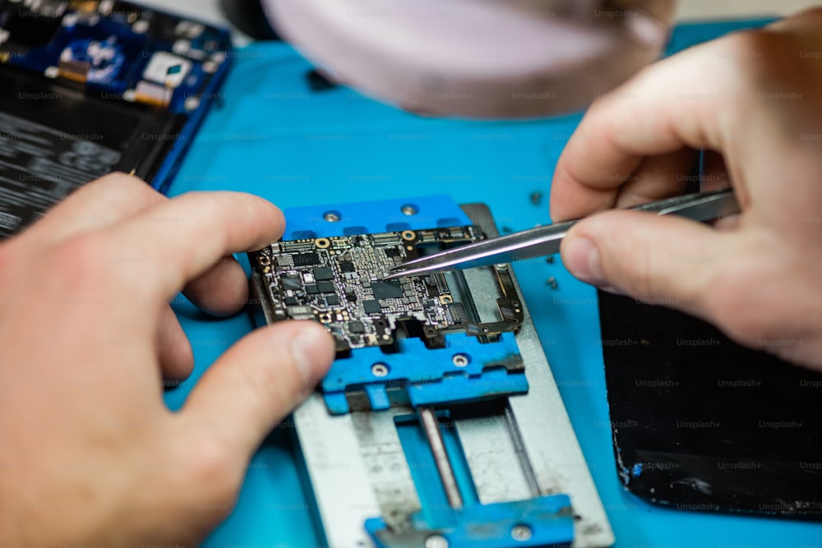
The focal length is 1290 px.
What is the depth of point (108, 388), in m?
0.262
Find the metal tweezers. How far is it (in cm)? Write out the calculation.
Position in the image: (555, 235)
Endpoints: (387, 272), (735, 198)
Size in the image = √((735 − 387)² + (272 − 198)²) = 356 px
Real size ≈ 8.5 cm
Distance from the camera = focal length × real size ÷ size in the image = 1290 × 8.5 ÷ 356 = 30.8 cm
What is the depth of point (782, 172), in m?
0.276
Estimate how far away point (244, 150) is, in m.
0.380
